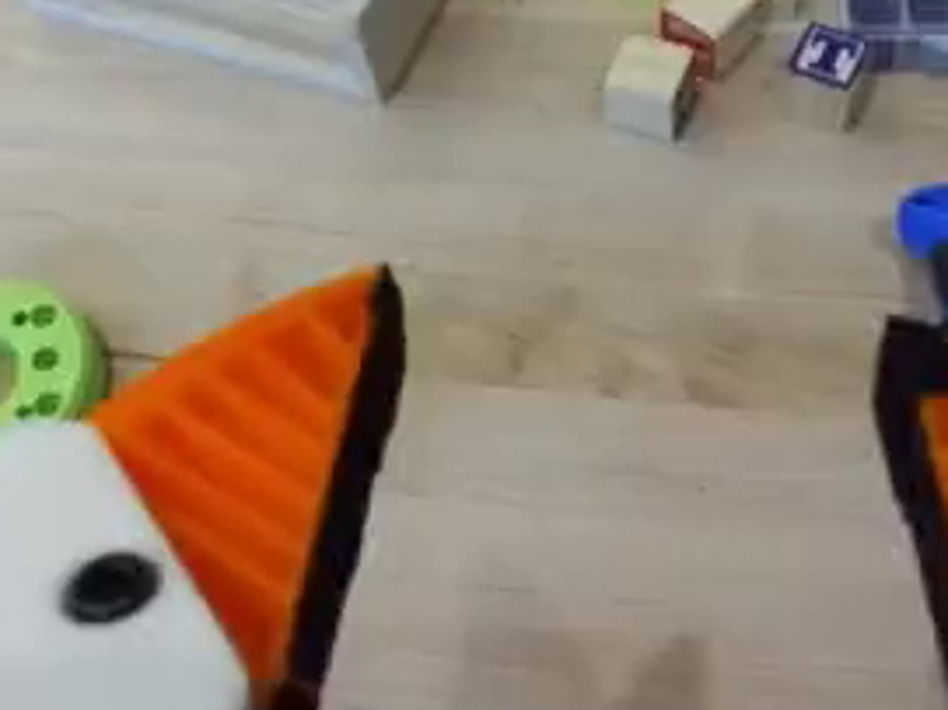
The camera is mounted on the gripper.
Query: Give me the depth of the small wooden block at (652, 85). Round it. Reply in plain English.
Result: The camera sees the small wooden block at (652, 85) at a depth of 52 centimetres.
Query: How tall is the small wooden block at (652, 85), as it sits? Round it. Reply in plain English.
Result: As it sits, the small wooden block at (652, 85) is 3 centimetres tall.
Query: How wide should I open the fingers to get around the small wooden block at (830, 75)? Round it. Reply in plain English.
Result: The small wooden block at (830, 75) measures 3 centimetres across.
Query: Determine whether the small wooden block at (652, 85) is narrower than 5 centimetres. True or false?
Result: true
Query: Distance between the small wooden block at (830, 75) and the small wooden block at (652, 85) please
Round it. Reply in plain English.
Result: The vector from the small wooden block at (830, 75) to the small wooden block at (652, 85) has a length of 7 centimetres.
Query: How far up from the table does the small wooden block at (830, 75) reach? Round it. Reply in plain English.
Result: As it sits, the small wooden block at (830, 75) is 3 centimetres tall.
